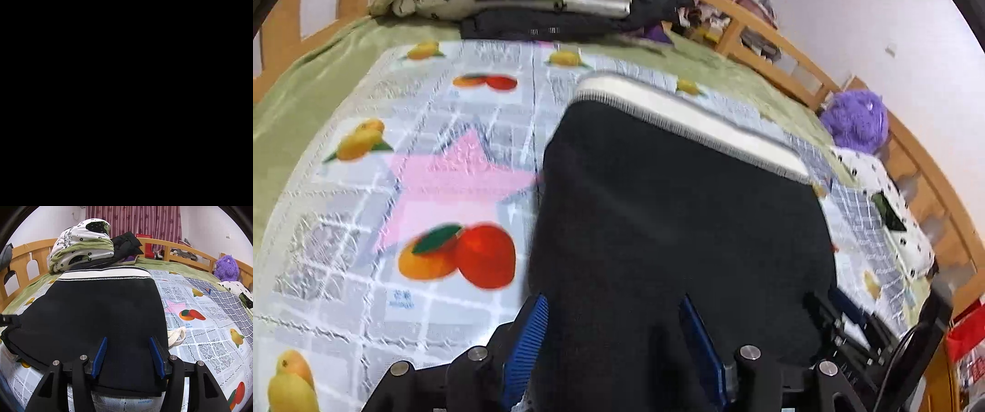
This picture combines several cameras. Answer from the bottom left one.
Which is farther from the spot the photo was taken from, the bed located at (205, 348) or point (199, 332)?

point (199, 332)

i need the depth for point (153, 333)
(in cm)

roughly 12.2 cm

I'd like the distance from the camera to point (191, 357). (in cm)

roughly 12.6 cm

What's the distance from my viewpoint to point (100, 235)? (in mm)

roughly 493 mm

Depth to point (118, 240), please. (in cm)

roughly 66.7 cm

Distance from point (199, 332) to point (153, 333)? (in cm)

roughly 13.1 cm

